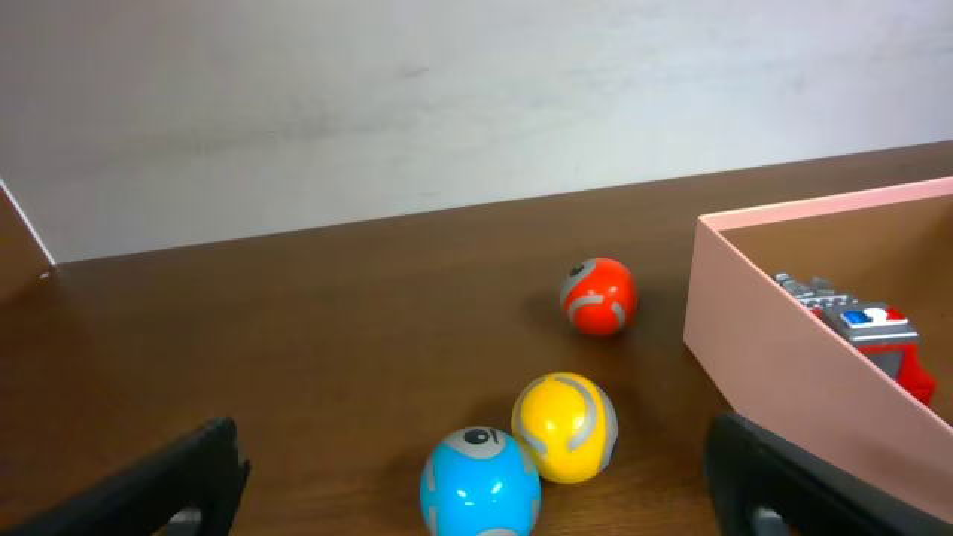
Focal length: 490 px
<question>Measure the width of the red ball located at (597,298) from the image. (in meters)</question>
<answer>0.054 m</answer>
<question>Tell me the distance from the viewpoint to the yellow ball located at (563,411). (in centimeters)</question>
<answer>25.0 cm</answer>
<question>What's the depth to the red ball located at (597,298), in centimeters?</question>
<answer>34.9 cm</answer>
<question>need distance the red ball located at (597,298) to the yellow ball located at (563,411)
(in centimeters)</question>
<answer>12.0 cm</answer>
